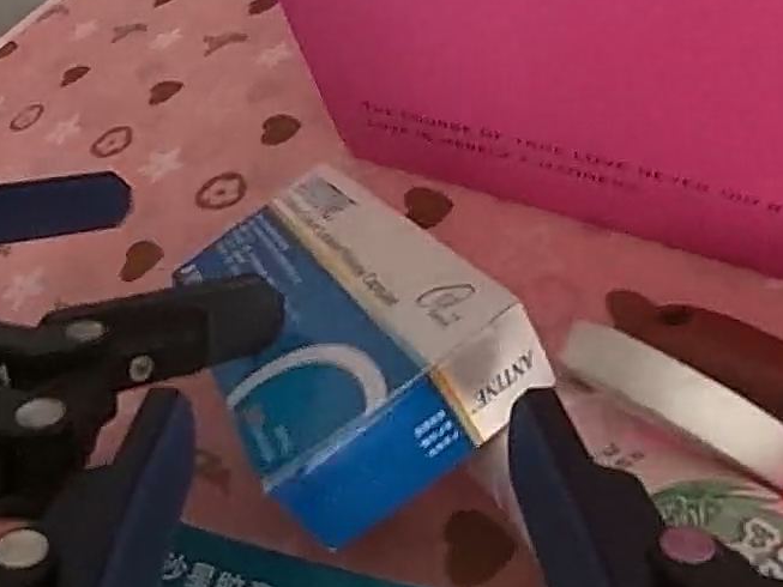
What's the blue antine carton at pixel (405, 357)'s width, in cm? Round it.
~6 cm
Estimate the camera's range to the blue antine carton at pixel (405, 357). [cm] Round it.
~14 cm
